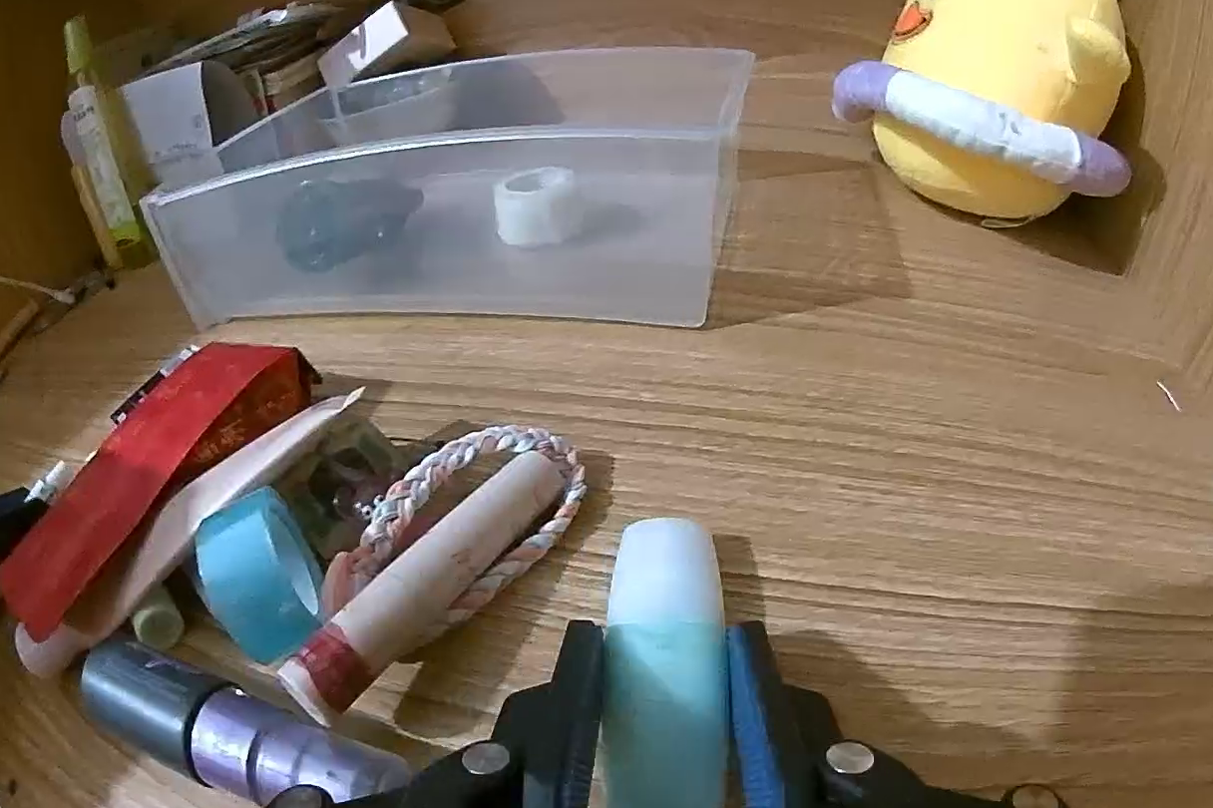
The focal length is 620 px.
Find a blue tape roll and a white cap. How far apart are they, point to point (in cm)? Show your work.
Blue tape roll: at (256, 578), depth ≈ 10.8 cm
White cap: at (665, 576), depth ≈ 12.1 cm
Gap in the image plane ≈ 8.5 cm
Depth gap = 12.1 − 10.8 = 1.3 cm
Total distance = √(gap in the image plane² + depth gap²) = √(8.5² + 1.3²) = 8.6 cm
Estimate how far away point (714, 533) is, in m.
0.153
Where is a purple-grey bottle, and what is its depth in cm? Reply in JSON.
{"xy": [221, 737], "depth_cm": 9.1}
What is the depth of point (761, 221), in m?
0.268
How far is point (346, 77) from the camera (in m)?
0.303
